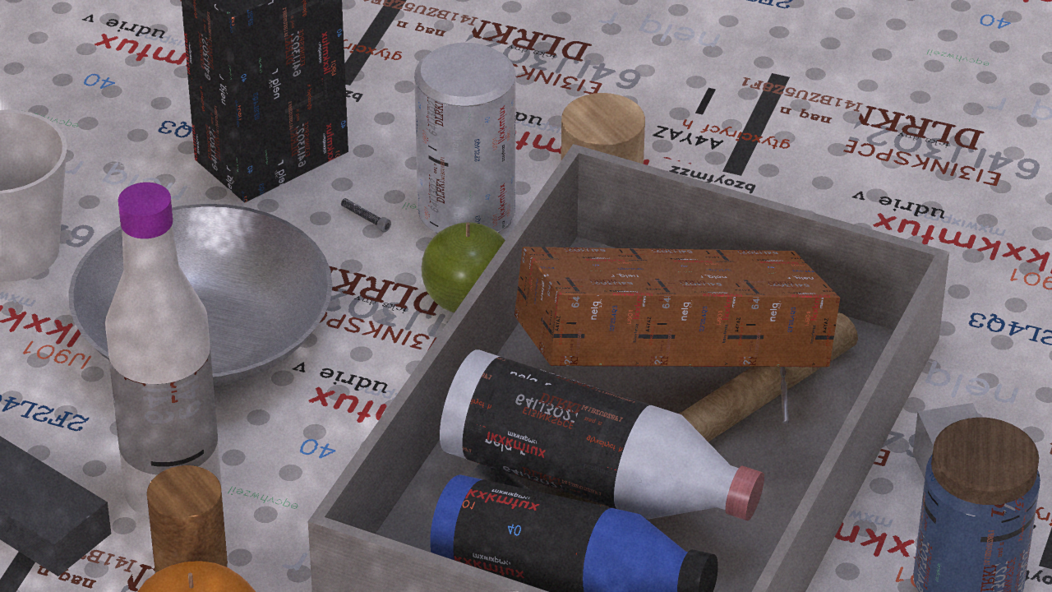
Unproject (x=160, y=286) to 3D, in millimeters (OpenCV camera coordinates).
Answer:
(-210, -5, 1843)

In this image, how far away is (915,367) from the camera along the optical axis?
6.652ft

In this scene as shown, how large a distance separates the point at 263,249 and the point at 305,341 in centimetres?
7.4

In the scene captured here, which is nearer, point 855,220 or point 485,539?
point 485,539

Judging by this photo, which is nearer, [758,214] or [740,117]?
[758,214]

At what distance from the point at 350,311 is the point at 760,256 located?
0.27 m

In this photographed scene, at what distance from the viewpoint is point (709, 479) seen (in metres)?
1.88

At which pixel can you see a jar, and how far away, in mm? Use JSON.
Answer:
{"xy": [977, 509], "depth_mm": 1828}

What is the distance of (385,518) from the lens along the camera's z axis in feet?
6.39

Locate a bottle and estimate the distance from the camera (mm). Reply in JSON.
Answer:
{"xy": [158, 352], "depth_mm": 1857}

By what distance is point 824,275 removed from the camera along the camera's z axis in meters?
2.07

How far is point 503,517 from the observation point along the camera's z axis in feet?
6.07

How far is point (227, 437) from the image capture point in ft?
6.58

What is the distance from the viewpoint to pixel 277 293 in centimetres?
209.0

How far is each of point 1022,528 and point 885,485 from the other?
5.73 inches

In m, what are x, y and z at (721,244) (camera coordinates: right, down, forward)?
(0.128, -0.034, 2.094)

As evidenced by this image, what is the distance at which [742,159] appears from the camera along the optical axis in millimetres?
2212

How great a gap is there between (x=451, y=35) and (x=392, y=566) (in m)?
0.59

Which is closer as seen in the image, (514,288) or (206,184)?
(514,288)
